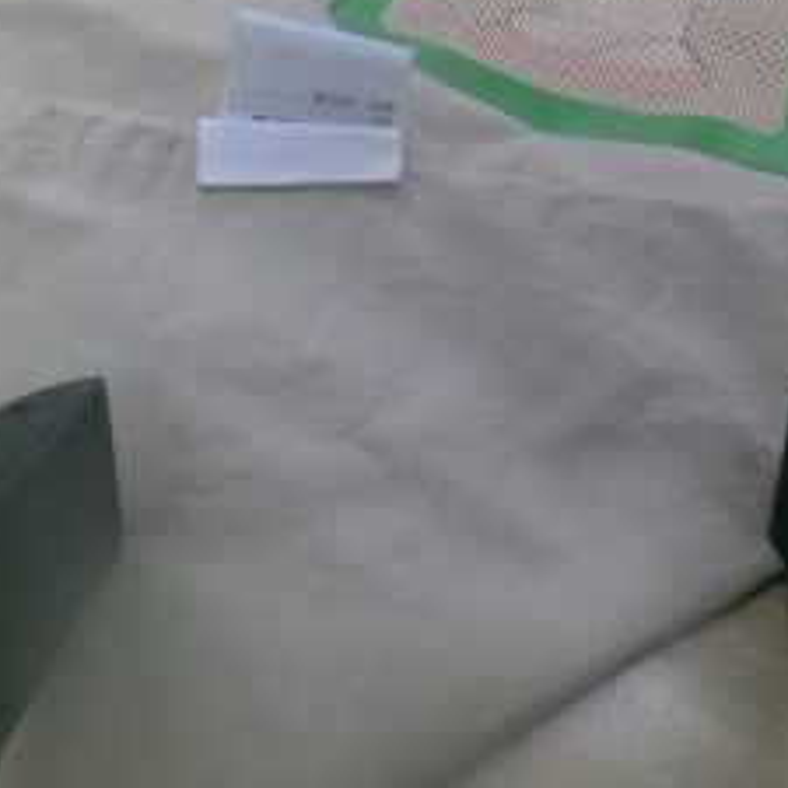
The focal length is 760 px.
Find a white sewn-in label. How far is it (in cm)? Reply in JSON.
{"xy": [320, 75], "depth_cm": 11.4}
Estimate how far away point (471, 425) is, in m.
0.102
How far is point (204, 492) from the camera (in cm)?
9.9
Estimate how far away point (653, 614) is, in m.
0.091
